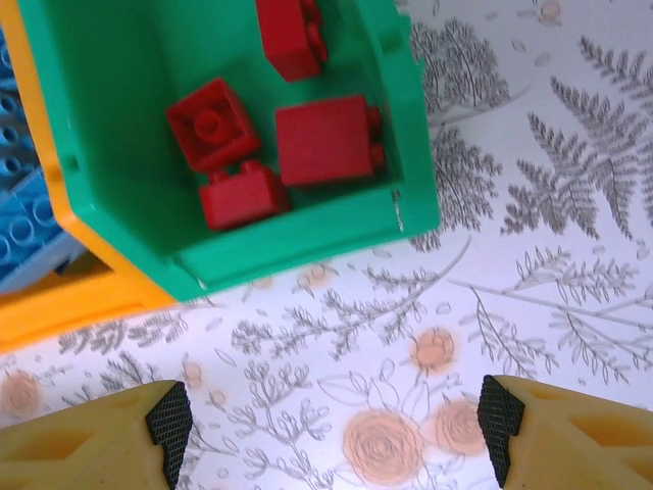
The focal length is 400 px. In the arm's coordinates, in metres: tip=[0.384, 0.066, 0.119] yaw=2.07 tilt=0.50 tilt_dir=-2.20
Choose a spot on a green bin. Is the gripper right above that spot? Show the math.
Green bin: pixel (306, 233)
Going straight down, the gripper lands at: (380, 319)
Gap right in the picture ≈ -0.024 m
Gap up in the picture ≈ 0.042 m
Picture right, in the arm's axes = (cos(yaw), sin(yaw)) = (cos(2.07), sin(2.07)) = (-0.479, 0.878)
Picture up, in the arm's axes = (-sin(yaw), cos(yaw)) = (-0.878, -0.479)
Move = gap right · picture right + gap up · picture up = -0.024 · (-0.479, 0.878) + 0.042 · (-0.878, -0.479) = (-0.025, -0.041) m
Target = tip + move = (0.384, 0.066) + (-0.025, -0.041) = (0.359, 0.025) m
Distance to move = √((-0.025)² + (-0.041)²) = 0.048 m
Lined up (within 0.02 m)? 0.048 ≥ 0.02, so no
